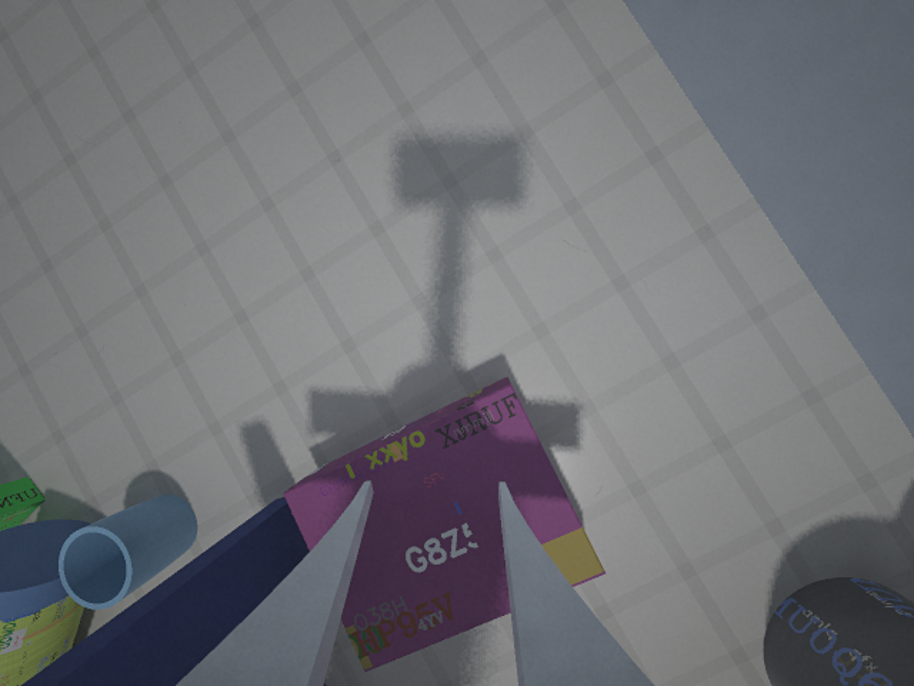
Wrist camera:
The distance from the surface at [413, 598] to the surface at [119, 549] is 172 mm.
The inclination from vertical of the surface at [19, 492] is 0°.
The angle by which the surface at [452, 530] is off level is 0°.
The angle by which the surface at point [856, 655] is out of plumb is 0°.
